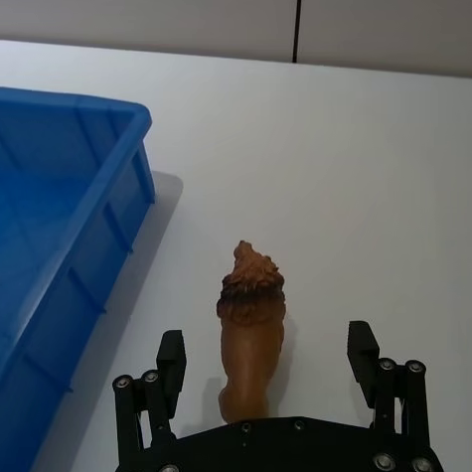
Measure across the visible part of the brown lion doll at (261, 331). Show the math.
Actual size ≈ 3.0 cm
Edge pixels: (221, 331), (283, 331)
Apparent size = 283 - 221 = 62 px
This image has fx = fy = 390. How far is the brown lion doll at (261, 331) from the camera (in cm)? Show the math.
Distance from the camera = focal length · actual size / apparent size = 390 · 3.0 / 62 = 18.9 cm
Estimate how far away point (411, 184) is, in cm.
31.2
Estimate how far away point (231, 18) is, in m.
0.403
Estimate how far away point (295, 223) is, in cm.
28.9
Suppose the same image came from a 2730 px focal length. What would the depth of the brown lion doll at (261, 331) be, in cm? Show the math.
Distance from the camera = focal length · actual size / apparent size = 2730 · 3.0 / 62 = 132.1 cm
